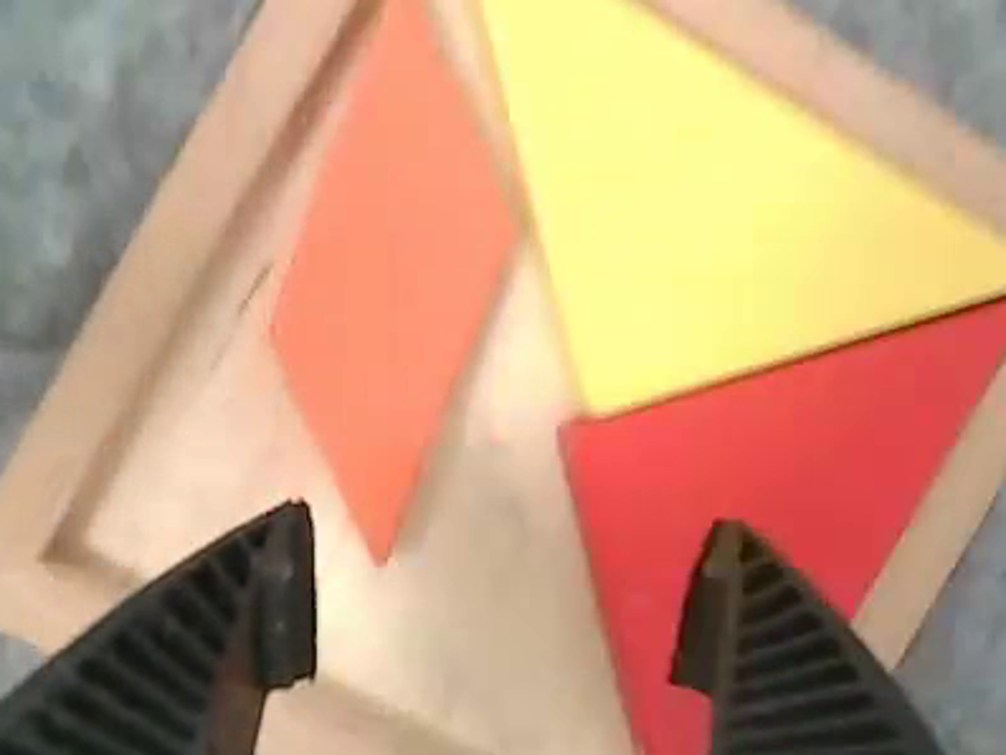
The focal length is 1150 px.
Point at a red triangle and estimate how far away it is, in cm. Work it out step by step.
Location: (824, 447)
Edges: (590, 420), (863, 595)
Span in pixels = √((863 − 590)² + (595 − 420)²) = 324 px
True span ≈ 4.7 cm
Depth = focal length × true span ÷ span in pixels = 1150 × 4.7 ÷ 324 = 16.7 cm
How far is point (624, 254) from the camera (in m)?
0.157
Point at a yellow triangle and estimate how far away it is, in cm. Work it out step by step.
Location: (723, 236)
Edges: (576, 367), (759, 81)
Span in pixels = √((759 − 576)² + (367 − 81)²) = 340 px
True span ≈ 4.7 cm
Depth = focal length × true span ÷ span in pixels = 1150 × 4.7 ÷ 340 = 15.9 cm
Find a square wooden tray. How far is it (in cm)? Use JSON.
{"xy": [457, 720], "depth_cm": 16.6}
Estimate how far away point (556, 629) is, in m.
0.167
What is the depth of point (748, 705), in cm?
9.7
